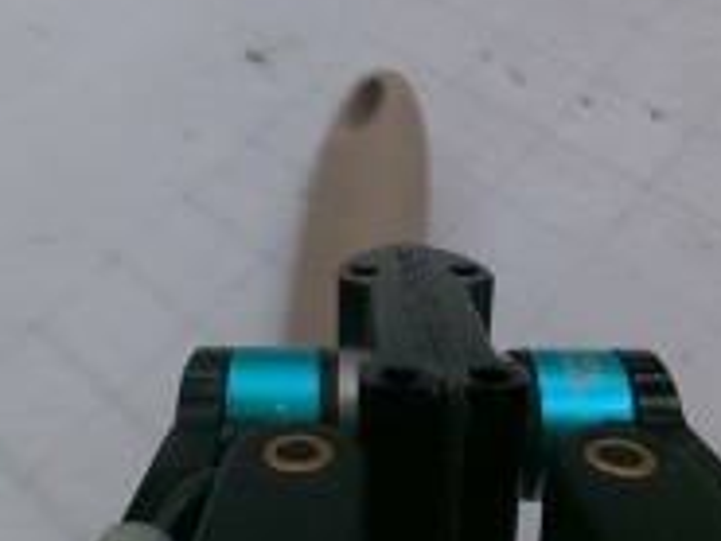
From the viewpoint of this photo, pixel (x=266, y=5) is 207 mm away.
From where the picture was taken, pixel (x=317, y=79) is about 191 mm away.
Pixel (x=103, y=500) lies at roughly 137 mm from the camera.
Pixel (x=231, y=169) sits 177 mm from the camera.
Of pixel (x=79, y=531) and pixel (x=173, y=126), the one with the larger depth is pixel (x=173, y=126).
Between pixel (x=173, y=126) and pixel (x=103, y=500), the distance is 84 mm.
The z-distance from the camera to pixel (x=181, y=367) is 151 mm.
